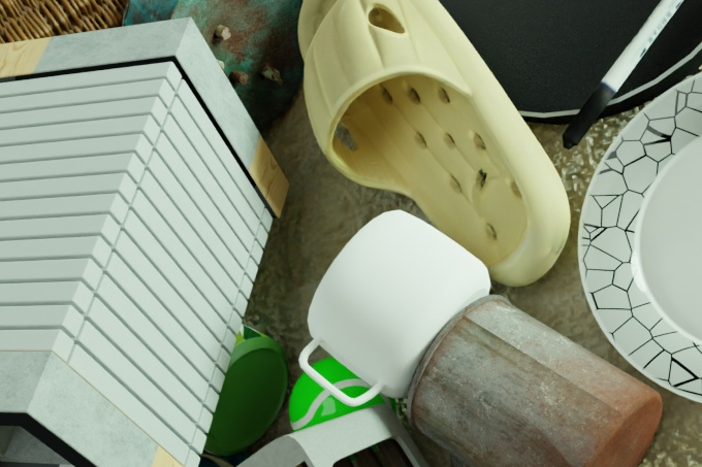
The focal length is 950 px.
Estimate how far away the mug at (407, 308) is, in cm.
53.3
